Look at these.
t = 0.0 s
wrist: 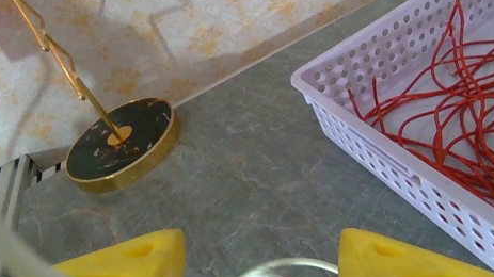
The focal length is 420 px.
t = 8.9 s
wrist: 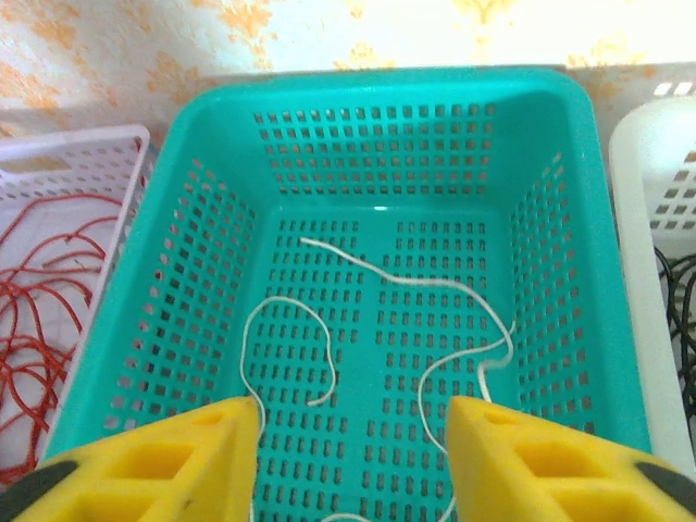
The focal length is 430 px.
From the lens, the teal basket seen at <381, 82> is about 27 centimetres away.
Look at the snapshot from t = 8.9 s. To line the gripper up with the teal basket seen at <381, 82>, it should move 2 centimetres right and 5 centimetres up.
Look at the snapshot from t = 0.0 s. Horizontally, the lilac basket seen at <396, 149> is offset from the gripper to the right.
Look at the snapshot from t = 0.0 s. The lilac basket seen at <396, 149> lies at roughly 28 centimetres from the camera.
